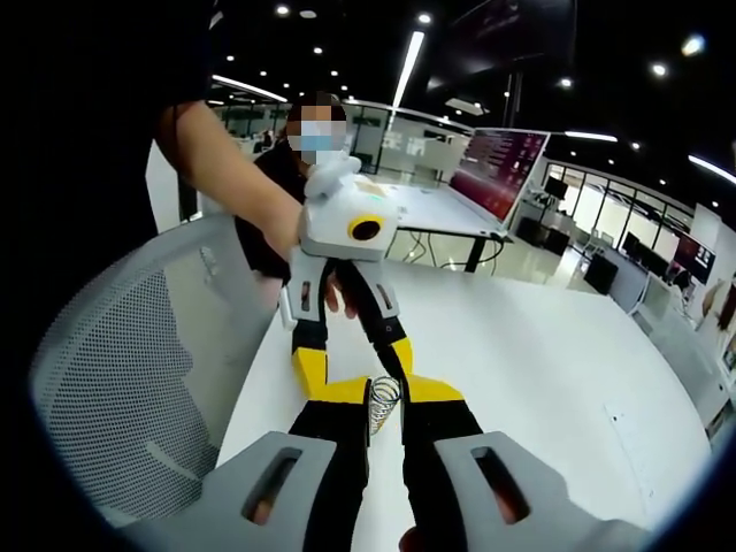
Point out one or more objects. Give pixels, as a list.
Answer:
- grey mesh chair (128, 358)

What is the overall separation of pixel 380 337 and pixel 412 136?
599.0 centimetres

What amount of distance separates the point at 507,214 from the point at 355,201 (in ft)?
1.259

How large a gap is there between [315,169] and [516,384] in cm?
38.4

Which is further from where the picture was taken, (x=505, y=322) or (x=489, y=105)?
(x=489, y=105)

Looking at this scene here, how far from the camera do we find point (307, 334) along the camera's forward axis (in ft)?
0.546

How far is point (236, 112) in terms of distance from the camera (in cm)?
422.6

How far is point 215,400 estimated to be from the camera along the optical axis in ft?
0.657

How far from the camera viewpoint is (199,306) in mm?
219

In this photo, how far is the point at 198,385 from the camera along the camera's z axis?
0.186m

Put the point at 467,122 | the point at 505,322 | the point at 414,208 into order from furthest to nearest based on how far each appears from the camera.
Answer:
the point at 467,122 → the point at 414,208 → the point at 505,322

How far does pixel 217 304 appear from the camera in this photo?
248 millimetres

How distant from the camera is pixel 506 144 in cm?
47.5

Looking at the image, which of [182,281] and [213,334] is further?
[213,334]

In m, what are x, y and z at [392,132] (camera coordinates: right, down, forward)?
(0.344, -3.310, 5.165)

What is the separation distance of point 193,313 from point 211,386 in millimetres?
85

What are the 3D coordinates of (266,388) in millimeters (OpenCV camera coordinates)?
(-130, 135, 238)

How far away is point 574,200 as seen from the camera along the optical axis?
4456mm
